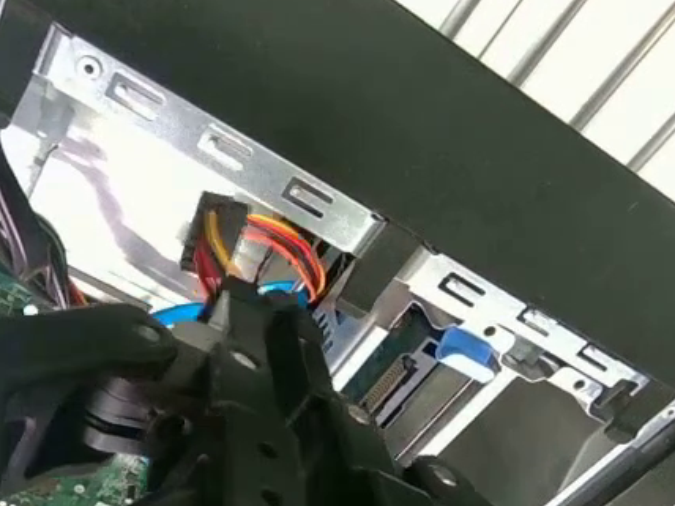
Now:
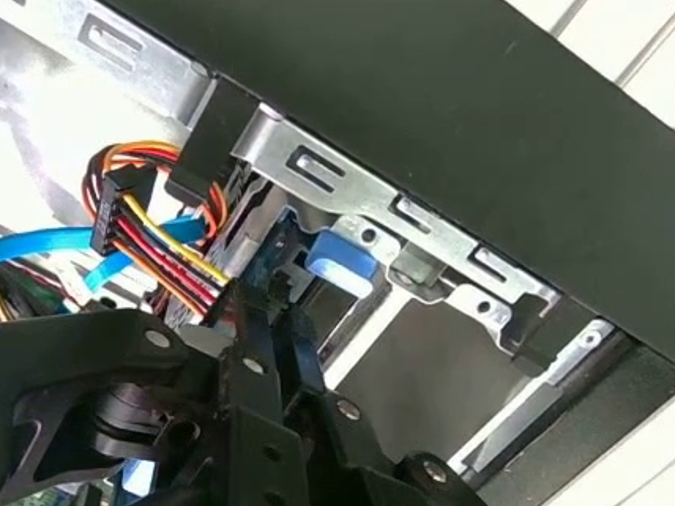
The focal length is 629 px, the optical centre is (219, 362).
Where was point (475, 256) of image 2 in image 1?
[583, 352]
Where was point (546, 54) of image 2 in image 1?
[661, 209]
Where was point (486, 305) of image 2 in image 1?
[581, 382]
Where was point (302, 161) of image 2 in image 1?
[450, 284]
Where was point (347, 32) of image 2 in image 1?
[505, 194]
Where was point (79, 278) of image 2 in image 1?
hidden
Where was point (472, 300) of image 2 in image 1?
[570, 379]
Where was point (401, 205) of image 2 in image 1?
[527, 315]
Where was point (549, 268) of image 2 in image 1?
[647, 364]
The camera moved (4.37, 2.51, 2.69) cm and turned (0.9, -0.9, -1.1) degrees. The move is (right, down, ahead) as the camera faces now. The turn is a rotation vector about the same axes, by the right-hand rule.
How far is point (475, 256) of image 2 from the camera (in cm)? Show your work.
Match in image 1: (583, 352)
Lens distortion: small
Corrected for the turn = (583, 352) rotated by (-0.9, 0.9, 1.1) degrees = (596, 369)
Parallax in x = 596 - 475 = 121 px
Pixels from centre = 596 - 219 = 377 px
Depth = (focal length · move right - pixels from centre · move ahead) / parallax = (629 · 4.37 - 377 · 2.69) / 121 = (2748.73 - 1014.13) / 121 = 1734.6 / 121 = 14.3 cm
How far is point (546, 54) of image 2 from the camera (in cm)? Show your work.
Match in image 1: (661, 209)
Lens distortion: too large to triangulate
Depth by eye ≈ 11.2 cm
